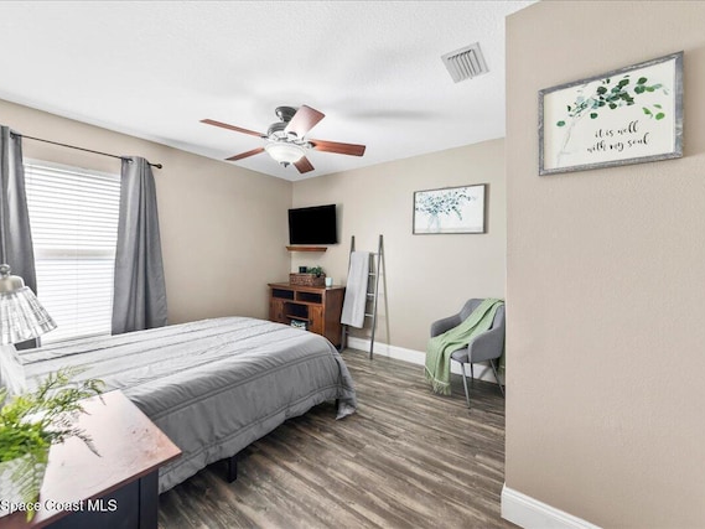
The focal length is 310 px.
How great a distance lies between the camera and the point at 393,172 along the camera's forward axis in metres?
3.97

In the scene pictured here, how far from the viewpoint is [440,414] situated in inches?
102

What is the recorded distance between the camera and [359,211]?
4.28 meters

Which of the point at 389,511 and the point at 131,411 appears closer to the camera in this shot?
the point at 131,411

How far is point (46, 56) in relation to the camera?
6.20ft

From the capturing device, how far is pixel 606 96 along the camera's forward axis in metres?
1.32

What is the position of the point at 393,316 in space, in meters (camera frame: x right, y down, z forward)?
(0.52, 0.66, 4.02)

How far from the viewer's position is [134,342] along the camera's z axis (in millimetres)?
2406

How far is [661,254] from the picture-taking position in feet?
4.06

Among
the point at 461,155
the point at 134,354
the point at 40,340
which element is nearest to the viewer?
the point at 134,354

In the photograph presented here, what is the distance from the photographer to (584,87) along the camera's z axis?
1364 millimetres

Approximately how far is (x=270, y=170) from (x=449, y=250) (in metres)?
2.65

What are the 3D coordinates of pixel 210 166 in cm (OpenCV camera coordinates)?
(-176, -120, 384)

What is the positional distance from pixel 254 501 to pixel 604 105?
8.10 feet

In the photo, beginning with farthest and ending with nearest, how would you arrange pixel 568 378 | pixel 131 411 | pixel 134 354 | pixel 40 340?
pixel 40 340, pixel 134 354, pixel 568 378, pixel 131 411

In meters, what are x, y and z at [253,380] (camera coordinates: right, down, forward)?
(-0.63, 0.74, 1.97)

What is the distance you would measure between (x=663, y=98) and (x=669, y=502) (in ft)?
5.03

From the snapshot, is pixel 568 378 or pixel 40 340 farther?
pixel 40 340

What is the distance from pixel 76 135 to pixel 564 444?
13.7 feet

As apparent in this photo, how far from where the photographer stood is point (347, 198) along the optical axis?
14.4ft

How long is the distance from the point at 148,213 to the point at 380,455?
10.1ft

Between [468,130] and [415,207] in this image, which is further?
[415,207]

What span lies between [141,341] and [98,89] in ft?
6.28
